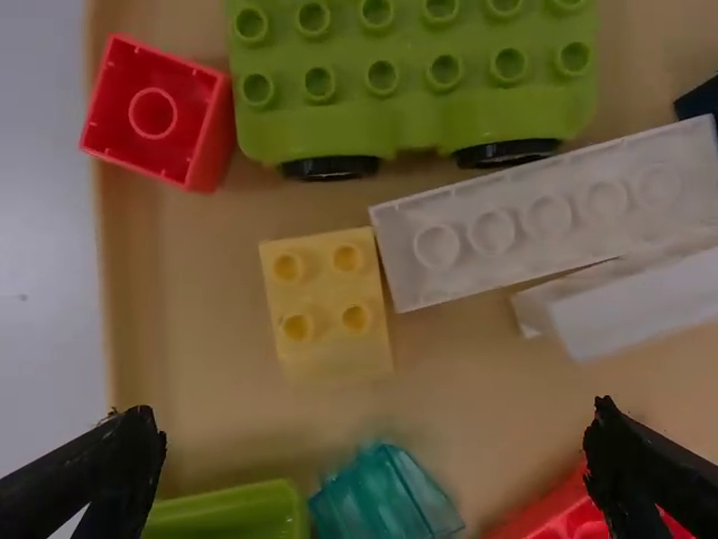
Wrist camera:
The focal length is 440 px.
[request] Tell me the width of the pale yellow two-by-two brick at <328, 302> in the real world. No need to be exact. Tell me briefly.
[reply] The pale yellow two-by-two brick at <328, 302>: about 32 millimeters.
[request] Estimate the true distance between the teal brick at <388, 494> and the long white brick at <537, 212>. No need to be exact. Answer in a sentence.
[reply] They're about 99 millimeters apart.
